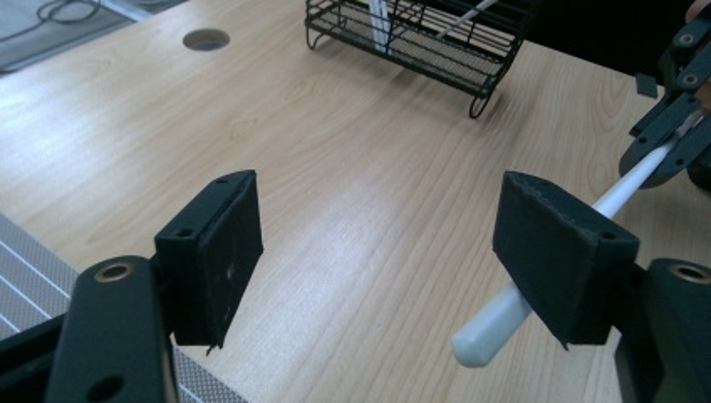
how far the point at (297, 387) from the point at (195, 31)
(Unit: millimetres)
Somewhere around 389 millimetres.

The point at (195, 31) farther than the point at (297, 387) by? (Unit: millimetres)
Around 215 millimetres deeper.

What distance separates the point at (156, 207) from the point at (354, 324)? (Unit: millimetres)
About 158 millimetres.

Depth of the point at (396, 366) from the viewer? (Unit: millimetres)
The camera is 200 millimetres from the point at (396, 366).

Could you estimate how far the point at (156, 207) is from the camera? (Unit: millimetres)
Its depth is about 251 millimetres.

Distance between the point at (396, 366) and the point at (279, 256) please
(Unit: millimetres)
My estimate is 98 millimetres.

